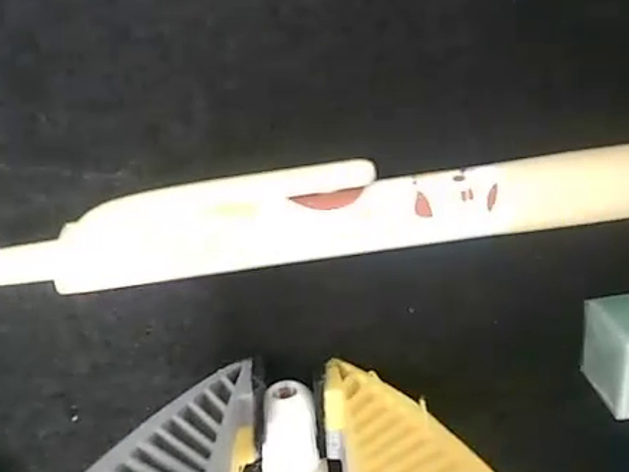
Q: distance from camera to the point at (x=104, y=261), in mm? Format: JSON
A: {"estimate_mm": 120}
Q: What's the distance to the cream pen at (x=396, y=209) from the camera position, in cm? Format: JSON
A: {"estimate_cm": 11.5}
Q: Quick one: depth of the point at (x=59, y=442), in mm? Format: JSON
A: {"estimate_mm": 148}
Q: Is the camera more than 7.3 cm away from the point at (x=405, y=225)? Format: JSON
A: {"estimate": true}
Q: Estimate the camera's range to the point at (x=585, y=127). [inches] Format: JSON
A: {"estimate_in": 4.7}
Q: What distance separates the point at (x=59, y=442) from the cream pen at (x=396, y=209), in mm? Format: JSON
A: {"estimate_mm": 94}
